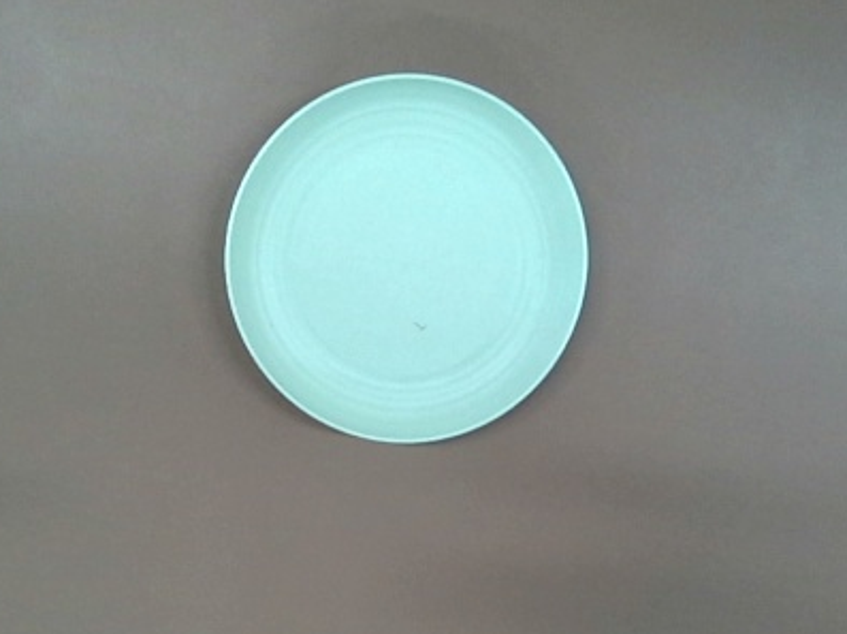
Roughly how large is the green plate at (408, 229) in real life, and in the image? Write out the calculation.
Actual span: about 22.8 cm
Opposite edges: (407, 75), (407, 442)
Span in the image = 442 - 75 = 367 px
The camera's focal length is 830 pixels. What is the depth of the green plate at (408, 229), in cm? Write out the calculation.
Depth = focal length * actual span / span in the image = 830 * 22.8 / 367 = 51.6 cm
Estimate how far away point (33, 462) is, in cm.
56.5
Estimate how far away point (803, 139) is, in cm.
52.5
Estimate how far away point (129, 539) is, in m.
0.58
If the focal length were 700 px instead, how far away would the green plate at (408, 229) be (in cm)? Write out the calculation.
Depth = focal length * actual span / span in the image = 700 * 22.8 / 367 = 43.5 cm
